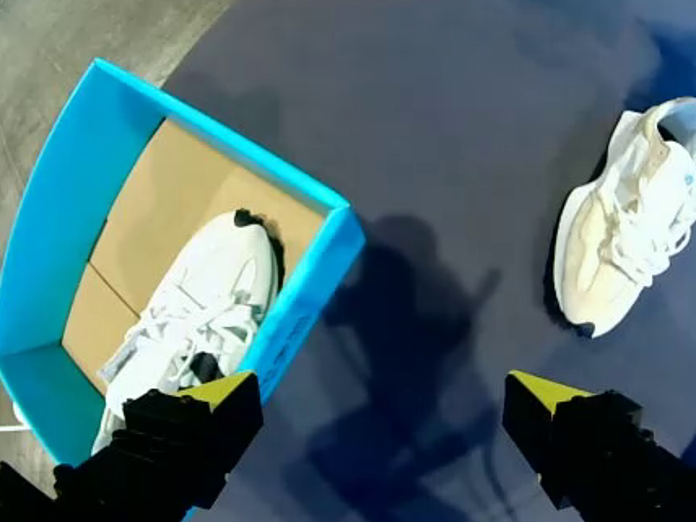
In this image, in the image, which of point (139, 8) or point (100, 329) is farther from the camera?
point (139, 8)

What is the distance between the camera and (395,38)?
332 millimetres

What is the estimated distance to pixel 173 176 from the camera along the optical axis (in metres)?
0.346

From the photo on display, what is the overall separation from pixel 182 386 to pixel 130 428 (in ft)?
0.672

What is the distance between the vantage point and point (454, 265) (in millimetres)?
315

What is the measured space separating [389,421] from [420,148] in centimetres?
27.4

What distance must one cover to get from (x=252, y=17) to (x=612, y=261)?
1.637 feet

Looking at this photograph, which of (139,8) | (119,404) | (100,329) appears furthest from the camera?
(139,8)

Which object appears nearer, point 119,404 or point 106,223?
point 119,404

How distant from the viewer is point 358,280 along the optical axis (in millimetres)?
324

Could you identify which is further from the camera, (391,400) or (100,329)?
(100,329)

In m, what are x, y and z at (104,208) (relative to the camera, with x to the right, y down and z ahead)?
(-0.304, -0.060, 0.345)

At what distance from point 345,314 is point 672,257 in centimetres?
40.3

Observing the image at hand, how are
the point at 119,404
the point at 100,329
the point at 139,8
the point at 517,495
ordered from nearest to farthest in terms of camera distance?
the point at 119,404 → the point at 517,495 → the point at 100,329 → the point at 139,8

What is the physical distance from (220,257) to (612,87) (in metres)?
0.489

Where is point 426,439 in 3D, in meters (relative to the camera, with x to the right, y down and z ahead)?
(0.076, 0.183, 0.310)

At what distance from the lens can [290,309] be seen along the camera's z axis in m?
0.195

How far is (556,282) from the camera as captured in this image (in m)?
0.289

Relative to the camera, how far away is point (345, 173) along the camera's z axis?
13.01 inches

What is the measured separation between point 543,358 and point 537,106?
27.4 centimetres

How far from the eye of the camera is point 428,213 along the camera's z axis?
320 millimetres

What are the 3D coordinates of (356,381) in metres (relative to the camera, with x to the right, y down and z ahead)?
(0.007, 0.117, 0.320)

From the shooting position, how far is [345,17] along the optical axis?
34.1 cm
